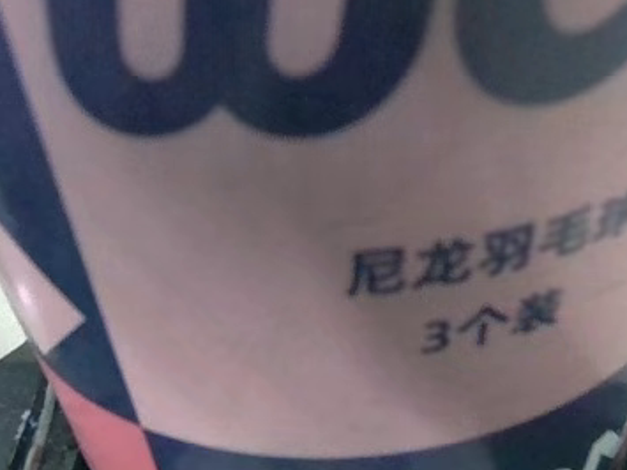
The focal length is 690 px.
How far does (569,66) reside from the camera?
41mm

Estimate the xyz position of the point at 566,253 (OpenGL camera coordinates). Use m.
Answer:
(0.017, -0.001, -0.049)

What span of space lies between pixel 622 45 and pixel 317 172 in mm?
19

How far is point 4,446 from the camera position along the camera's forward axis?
0.196 ft

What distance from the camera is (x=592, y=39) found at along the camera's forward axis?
0.133ft

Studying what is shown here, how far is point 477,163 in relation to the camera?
1.69 inches

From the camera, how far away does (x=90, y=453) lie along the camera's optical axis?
59 mm

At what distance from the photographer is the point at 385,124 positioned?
0.04 metres

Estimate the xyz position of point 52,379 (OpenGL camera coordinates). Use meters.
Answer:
(-0.022, -0.012, -0.055)

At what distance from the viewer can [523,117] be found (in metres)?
0.04

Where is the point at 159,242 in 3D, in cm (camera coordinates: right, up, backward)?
(-1.0, -0.1, -4.5)

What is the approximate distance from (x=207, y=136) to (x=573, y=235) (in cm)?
2.6

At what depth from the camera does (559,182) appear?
0.148ft

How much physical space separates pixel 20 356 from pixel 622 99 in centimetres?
6.1

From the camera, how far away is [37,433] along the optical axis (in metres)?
0.06
